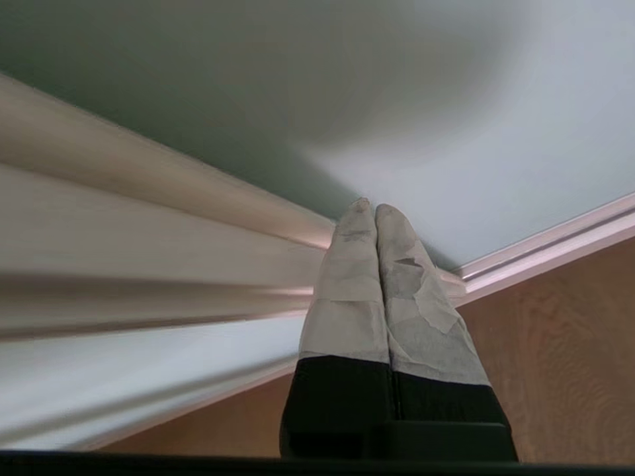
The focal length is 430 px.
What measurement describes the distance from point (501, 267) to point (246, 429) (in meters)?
0.592

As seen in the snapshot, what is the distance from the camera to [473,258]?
2.146 feet

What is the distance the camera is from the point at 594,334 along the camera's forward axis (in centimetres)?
67.4

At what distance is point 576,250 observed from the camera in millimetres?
648

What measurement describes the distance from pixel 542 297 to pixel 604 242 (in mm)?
129

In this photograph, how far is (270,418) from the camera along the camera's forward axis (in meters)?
0.854

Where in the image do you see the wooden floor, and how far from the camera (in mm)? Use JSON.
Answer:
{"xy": [621, 330], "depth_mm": 663}

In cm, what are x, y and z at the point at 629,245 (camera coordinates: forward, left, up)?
(67.7, -51.3, -1.2)

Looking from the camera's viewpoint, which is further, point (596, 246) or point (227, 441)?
point (227, 441)

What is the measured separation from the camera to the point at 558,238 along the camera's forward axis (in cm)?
63.2

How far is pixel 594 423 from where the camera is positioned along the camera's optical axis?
25.86 inches

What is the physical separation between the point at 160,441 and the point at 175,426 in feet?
0.158

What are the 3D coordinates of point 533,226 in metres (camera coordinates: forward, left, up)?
(0.604, -0.312, 0.017)

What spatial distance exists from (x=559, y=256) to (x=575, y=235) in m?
0.043

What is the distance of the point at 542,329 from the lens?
2.302 ft

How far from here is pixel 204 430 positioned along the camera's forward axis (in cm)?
90.4
